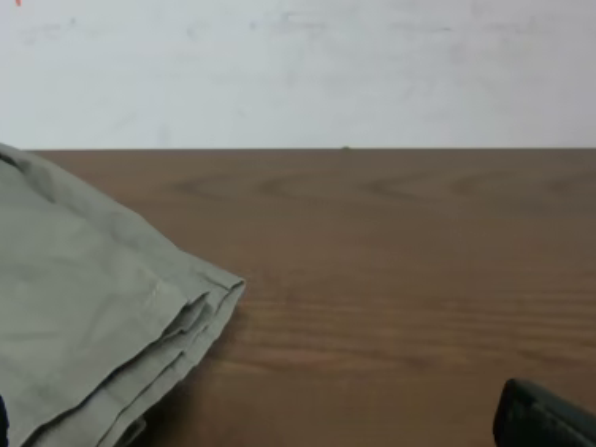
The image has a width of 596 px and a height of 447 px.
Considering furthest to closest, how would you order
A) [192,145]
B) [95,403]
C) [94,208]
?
[192,145]
[94,208]
[95,403]

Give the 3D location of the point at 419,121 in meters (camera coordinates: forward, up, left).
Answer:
(0.620, 0.119, -0.139)

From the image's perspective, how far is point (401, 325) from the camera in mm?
365

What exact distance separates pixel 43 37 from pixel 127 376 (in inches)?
17.53

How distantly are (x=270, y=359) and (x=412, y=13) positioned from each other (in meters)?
0.406

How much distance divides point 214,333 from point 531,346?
0.215 metres

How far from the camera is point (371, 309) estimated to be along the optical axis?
378mm

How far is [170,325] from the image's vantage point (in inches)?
9.43

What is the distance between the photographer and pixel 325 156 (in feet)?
1.982

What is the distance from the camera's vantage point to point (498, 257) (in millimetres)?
448

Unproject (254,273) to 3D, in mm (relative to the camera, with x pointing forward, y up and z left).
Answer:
(404, -39, 35)

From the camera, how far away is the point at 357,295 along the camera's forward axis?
391mm

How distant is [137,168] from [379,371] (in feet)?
1.156

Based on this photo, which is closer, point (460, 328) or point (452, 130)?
point (460, 328)

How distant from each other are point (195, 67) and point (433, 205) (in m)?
0.288

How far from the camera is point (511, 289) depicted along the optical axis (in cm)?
41.2

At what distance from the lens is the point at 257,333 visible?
13.62 inches

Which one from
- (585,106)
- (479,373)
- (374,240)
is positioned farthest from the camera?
(585,106)

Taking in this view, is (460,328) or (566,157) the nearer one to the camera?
(460,328)

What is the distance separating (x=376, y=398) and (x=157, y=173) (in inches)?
13.50

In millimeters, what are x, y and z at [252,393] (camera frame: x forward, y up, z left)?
(302, -101, 27)

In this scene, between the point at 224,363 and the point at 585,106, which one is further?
the point at 585,106

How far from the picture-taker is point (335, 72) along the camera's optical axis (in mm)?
576
